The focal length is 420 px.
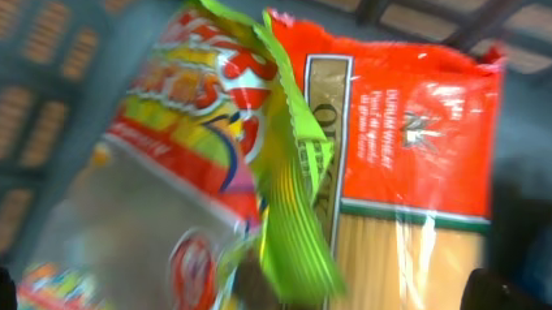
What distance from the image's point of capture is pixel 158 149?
0.391ft

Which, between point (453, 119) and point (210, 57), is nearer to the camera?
point (210, 57)

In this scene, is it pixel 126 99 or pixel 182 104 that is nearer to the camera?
pixel 182 104

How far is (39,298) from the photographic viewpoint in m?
0.15

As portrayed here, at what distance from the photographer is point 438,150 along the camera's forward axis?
0.15 meters

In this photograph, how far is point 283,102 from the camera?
0.12 m

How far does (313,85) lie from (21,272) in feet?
0.46

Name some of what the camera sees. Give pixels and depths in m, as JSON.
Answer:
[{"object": "red pasta packet", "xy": [413, 129], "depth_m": 0.149}]

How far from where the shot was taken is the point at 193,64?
12.2cm

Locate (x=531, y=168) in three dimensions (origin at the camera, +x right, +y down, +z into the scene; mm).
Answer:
(103, 5, 182)

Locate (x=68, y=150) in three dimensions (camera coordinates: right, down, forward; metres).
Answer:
(-0.086, -0.002, 0.166)

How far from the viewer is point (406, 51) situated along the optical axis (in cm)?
15.3

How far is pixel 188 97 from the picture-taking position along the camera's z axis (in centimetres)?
11.7

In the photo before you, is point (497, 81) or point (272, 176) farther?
point (497, 81)

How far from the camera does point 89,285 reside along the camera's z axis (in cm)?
13.8

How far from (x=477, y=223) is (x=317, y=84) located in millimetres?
72

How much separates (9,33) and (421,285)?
15.2 cm

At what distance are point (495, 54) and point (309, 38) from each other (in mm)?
66
